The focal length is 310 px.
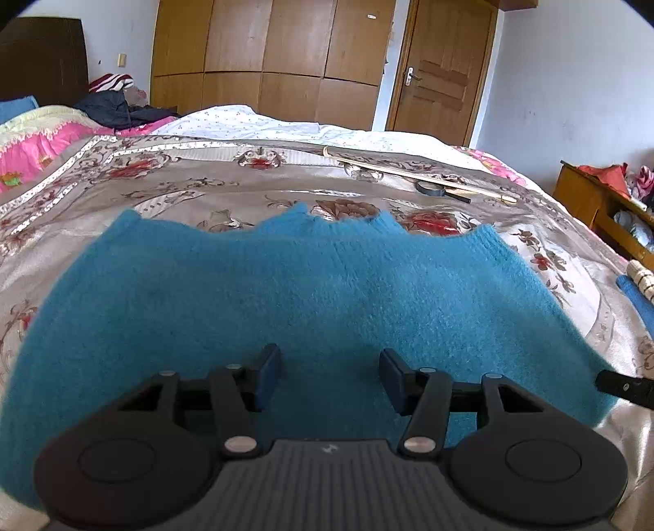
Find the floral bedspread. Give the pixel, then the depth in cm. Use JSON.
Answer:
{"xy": [204, 180], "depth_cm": 45.7}

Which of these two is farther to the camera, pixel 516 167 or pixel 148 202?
pixel 516 167

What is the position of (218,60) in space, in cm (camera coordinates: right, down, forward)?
(-74.1, -150.9, 154.1)

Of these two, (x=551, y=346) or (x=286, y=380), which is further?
(x=551, y=346)

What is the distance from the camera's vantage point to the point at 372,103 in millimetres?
1897

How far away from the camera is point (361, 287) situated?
21.2 cm

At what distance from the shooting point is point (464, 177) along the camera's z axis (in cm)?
66.2

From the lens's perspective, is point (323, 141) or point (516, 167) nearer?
point (323, 141)

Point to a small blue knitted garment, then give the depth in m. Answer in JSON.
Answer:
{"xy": [286, 294], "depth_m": 0.195}

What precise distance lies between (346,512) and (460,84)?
123.87 inches

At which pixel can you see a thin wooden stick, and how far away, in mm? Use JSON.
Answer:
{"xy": [421, 177], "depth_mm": 611}

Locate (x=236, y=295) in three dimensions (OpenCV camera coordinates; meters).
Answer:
(-0.057, 0.007, 0.183)

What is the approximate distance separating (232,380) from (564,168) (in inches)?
71.48

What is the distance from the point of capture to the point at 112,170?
0.47 meters

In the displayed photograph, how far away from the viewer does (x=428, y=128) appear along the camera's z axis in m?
2.48

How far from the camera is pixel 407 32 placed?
1.89 meters

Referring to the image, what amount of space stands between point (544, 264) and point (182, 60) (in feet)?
7.56

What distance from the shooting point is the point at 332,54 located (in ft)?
5.34

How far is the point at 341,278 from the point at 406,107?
2.74m

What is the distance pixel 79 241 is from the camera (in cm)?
23.6
